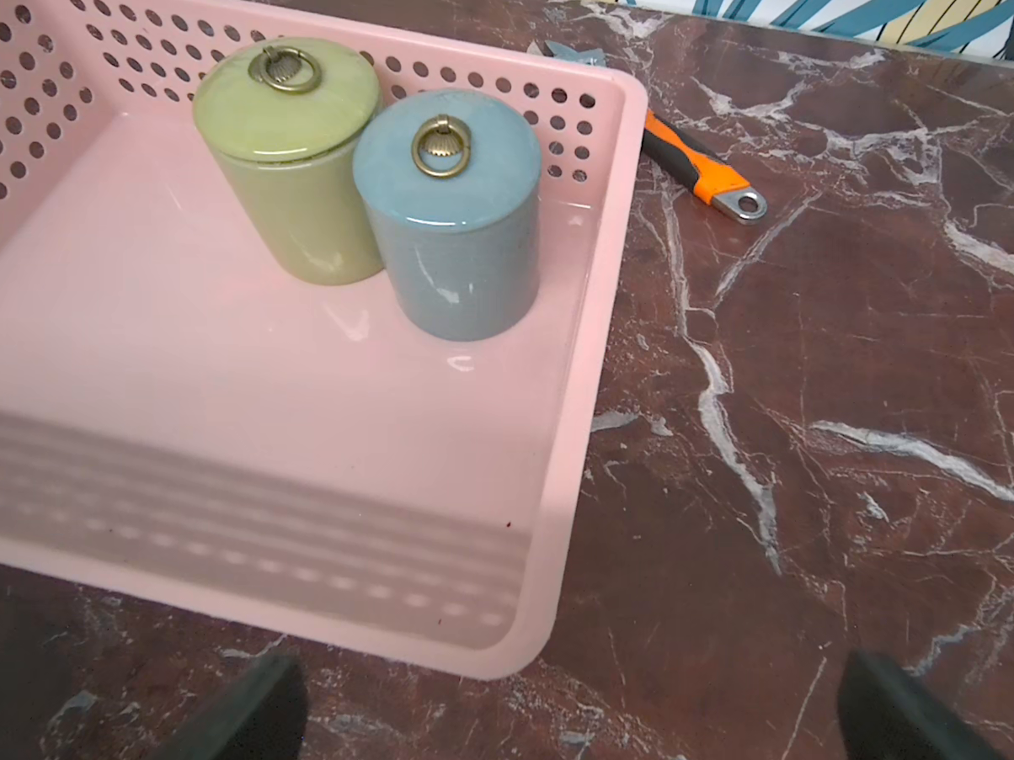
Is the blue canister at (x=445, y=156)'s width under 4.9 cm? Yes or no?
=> no
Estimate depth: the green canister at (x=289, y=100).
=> It's 24 cm away.
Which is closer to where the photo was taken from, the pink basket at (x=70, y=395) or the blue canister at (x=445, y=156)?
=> It's the blue canister.
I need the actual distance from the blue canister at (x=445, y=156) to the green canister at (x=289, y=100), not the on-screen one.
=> Estimated: 7 cm.
